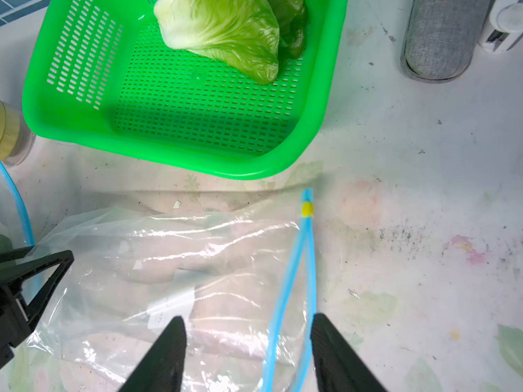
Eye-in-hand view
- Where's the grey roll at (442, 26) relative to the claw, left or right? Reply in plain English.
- Right, I think.
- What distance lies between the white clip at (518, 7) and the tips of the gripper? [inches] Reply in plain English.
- 12.8 in from the fingertips.
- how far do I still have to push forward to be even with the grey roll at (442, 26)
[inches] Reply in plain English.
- Close to 7.6 in.
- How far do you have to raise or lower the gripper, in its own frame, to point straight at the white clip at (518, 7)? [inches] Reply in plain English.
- The gripper's vertical error to the white clip at (518, 7), expressed in its own frame, is 5.0 in up.
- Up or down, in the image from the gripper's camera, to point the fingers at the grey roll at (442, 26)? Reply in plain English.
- Go up to aim at the grey roll at (442, 26).
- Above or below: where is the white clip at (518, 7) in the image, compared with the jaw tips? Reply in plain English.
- In the image, the white clip at (518, 7) is above the jaw tips.
